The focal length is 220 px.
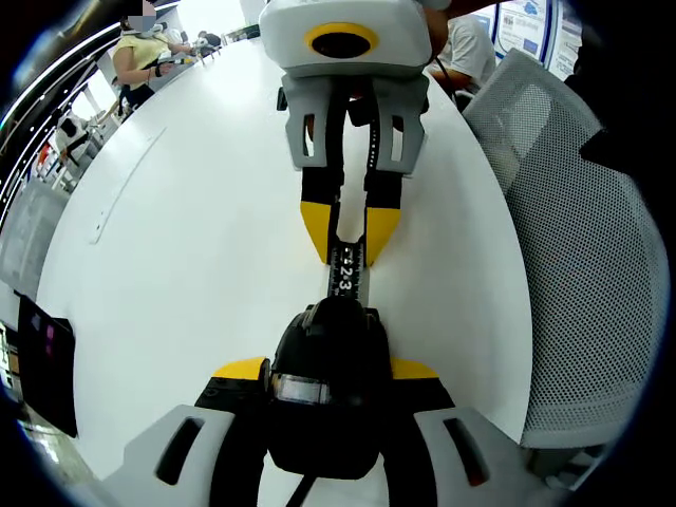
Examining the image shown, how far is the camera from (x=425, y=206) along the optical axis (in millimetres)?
190

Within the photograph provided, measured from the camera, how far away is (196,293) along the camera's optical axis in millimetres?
173

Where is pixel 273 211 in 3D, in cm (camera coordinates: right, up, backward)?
(-5.5, 4.2, -20.1)

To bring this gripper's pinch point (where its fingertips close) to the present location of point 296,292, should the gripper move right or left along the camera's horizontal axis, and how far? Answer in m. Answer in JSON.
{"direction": "left", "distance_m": 0.031}

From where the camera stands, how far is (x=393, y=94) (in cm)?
9.7

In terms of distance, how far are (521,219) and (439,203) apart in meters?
0.12

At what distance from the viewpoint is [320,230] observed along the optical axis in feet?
0.49

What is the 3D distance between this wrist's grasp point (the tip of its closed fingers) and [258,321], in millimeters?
76

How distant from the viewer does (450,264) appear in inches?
6.51

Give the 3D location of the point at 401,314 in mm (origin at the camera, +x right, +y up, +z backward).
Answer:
(51, -42, -154)

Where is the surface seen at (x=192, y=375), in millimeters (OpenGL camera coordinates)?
(-119, -101, -143)

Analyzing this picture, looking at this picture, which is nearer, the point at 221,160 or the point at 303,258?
the point at 303,258

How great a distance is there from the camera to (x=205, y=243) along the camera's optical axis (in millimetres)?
194

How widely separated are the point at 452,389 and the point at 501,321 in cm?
6.9

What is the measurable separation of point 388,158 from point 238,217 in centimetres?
15.1

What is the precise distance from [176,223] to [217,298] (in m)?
0.12

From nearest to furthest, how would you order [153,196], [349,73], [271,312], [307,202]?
[349,73]
[307,202]
[271,312]
[153,196]

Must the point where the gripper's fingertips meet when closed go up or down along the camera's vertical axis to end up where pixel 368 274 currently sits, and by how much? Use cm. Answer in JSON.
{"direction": "up", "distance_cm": 4.5}

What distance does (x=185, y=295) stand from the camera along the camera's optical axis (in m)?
0.17

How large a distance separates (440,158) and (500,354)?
20.8 cm

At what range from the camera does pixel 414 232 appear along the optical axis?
0.18m

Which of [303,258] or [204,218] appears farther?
[204,218]

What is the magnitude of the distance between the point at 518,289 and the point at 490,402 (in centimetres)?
10.2

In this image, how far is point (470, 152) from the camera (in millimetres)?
217

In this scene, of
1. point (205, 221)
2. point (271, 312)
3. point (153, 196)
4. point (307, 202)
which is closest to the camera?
point (307, 202)

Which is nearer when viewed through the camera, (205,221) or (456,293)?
(456,293)

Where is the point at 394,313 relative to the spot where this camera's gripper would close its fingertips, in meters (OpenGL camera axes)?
(0.042, 0.017, -0.040)
